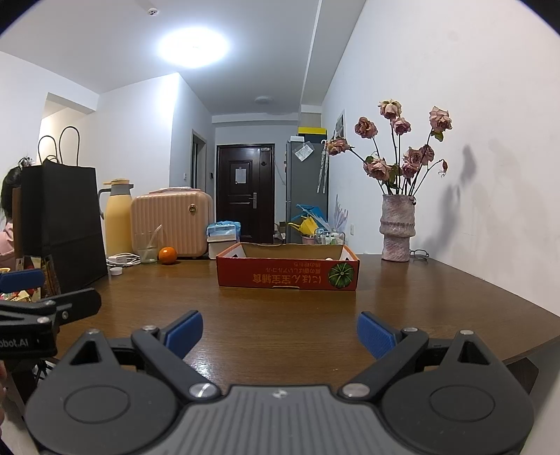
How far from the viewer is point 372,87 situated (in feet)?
4.774

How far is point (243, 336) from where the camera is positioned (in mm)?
368

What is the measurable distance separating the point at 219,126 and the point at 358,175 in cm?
377.7

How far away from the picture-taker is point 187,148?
3344mm

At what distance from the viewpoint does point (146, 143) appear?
8.911ft

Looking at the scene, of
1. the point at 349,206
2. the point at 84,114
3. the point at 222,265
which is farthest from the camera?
the point at 84,114

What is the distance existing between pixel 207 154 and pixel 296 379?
4.730 m

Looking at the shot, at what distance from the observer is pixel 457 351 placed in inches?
2.64

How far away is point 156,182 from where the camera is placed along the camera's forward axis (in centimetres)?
280.0

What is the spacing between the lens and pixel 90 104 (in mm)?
2472

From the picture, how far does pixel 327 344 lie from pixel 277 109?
474.9cm

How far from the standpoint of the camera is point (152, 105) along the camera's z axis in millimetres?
2638

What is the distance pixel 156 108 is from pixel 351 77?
2.350m

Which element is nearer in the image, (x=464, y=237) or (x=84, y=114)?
(x=464, y=237)

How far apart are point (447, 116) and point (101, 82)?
12.569 ft

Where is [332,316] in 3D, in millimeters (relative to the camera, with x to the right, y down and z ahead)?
(89, 111, 437)

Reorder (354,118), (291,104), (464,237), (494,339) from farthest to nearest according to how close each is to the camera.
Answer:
(291,104) → (354,118) → (464,237) → (494,339)

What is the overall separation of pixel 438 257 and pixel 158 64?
3.386m

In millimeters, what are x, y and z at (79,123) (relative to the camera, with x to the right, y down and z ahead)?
(-2955, -1894, 2603)

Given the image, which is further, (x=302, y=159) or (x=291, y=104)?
(x=291, y=104)

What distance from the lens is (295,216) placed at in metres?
3.364

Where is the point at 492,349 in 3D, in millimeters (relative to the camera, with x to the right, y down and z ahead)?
(317, 146, 274)

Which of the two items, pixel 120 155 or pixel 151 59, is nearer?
pixel 151 59
